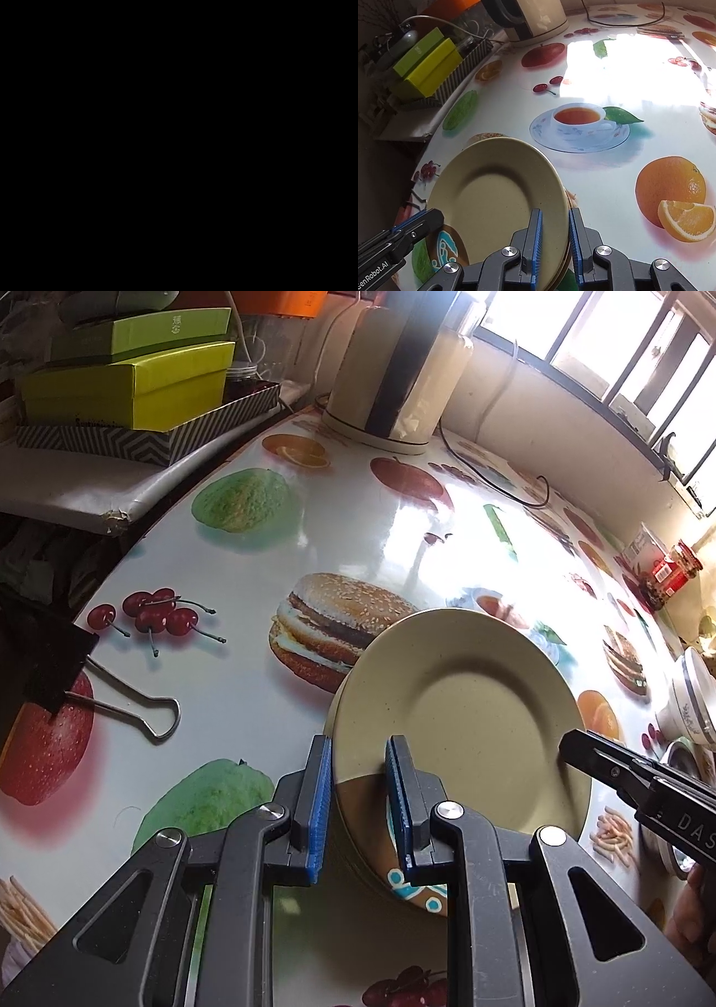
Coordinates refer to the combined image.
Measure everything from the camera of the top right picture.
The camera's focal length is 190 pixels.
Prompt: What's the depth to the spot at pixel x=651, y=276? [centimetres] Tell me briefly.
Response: Looks like 5.2 cm.

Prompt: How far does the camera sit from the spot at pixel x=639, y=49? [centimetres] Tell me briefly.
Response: Roughly 23.4 cm from the viewpoint.

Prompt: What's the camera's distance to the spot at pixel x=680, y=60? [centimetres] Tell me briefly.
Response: Looks like 19.3 cm.

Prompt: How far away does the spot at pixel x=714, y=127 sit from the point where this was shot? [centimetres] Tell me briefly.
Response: Approximately 12.8 cm.

